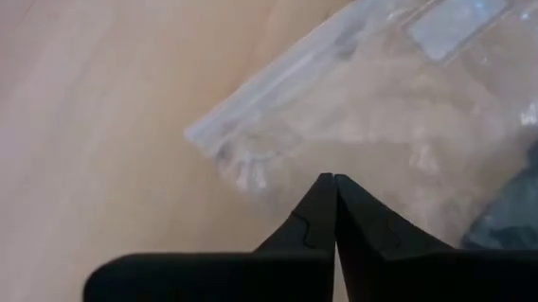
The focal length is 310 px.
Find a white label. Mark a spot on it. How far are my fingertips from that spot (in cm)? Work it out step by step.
Where the fingertips would meet: pixel (334, 188), depth ≈ 11.0 cm
White label: pixel (459, 16), depth ≈ 14.9 cm
Forward = object depth - fingertip depth = 14.9 - 11.0 = 3.9 cm
Right of the fingertips ≈ 6.5 cm
Down from the fingertips ≈ -7.7 cm
Distance = √(forward² + right² + down²) = √(3.9² + 6.5² + (-7.7)²) = 10.8 cm
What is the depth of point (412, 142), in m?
0.13
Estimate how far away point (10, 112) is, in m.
0.13
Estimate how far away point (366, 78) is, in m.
0.14
